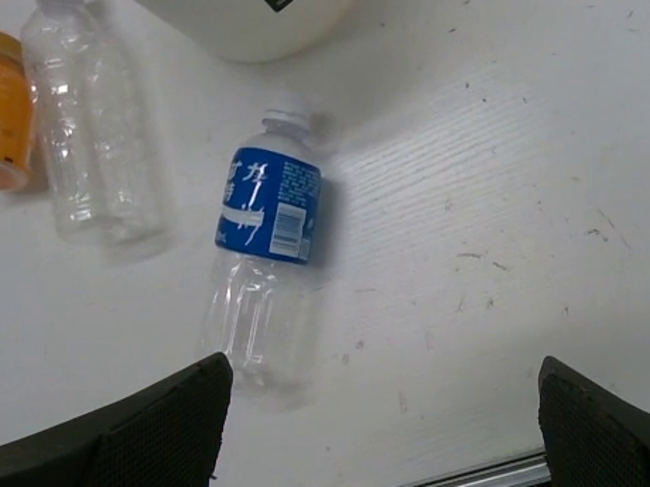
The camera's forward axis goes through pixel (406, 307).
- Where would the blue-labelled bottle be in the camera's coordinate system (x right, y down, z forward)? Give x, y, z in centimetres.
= -11.2, 0.7, 42.2
